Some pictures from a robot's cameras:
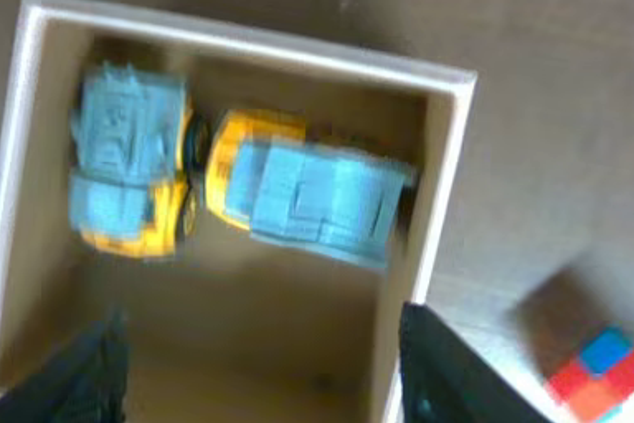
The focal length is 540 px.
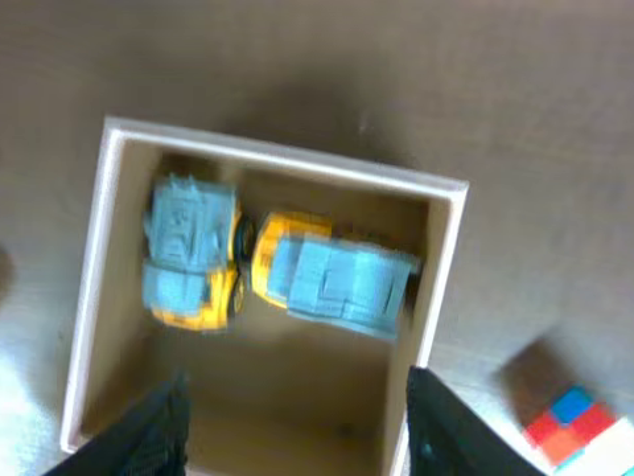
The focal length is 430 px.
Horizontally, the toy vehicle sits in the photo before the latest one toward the left.
